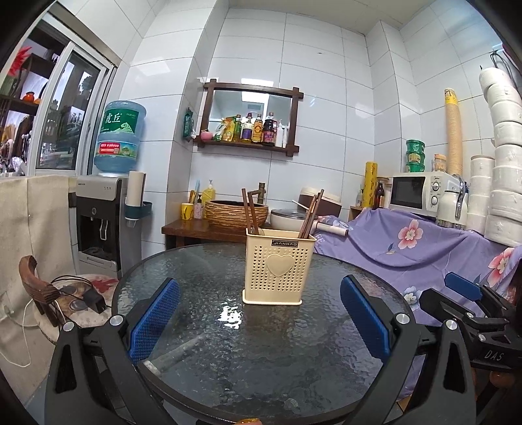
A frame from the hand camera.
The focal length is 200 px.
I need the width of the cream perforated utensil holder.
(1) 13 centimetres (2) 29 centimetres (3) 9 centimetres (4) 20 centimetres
1

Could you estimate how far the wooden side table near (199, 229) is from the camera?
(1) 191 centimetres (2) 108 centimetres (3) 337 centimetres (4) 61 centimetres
2

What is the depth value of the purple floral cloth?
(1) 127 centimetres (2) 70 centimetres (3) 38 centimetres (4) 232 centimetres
2

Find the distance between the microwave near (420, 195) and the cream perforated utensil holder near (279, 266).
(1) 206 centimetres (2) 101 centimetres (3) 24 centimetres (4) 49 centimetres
2

